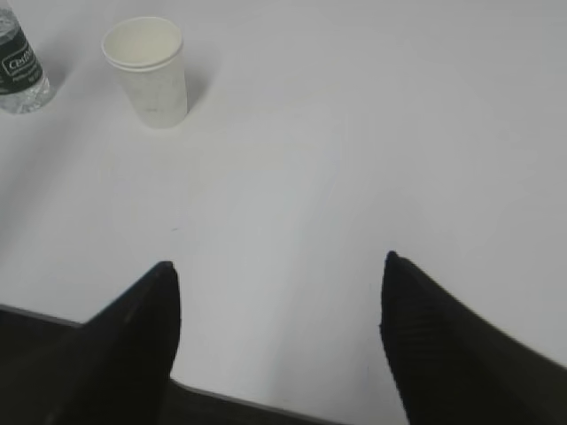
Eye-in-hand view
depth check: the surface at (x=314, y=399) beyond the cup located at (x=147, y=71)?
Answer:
No
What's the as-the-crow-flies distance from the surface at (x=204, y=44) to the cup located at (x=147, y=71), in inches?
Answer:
Around 7.3 inches.
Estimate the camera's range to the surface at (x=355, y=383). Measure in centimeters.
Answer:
The camera is 32.0 centimeters from the surface at (x=355, y=383).
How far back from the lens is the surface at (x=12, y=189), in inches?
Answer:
Depth: 16.5 inches.
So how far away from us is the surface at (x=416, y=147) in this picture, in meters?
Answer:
The camera is 0.458 meters from the surface at (x=416, y=147).
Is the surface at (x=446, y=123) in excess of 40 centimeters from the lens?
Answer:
Yes
